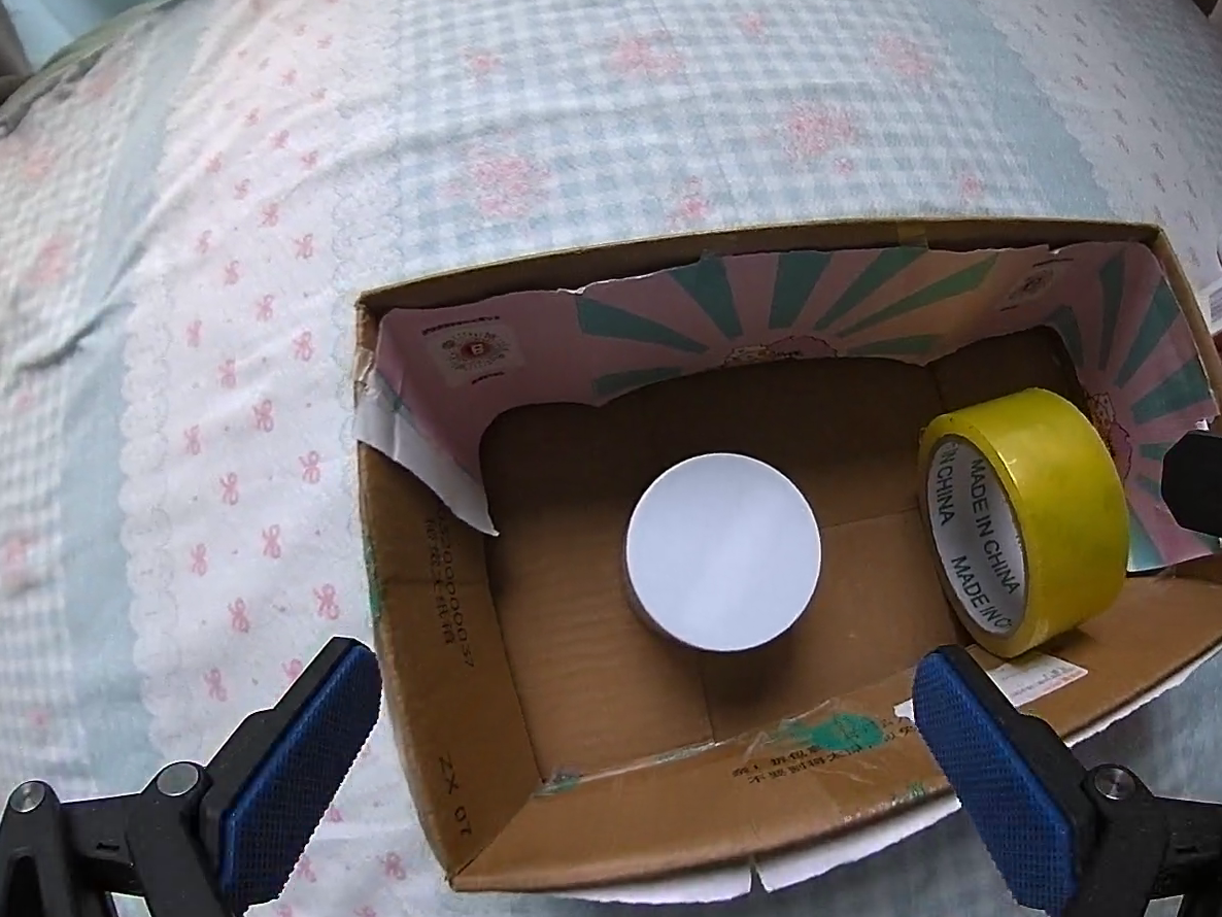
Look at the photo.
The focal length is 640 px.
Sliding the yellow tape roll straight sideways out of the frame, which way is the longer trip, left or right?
Left
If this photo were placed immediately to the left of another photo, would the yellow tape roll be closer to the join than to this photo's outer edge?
Yes
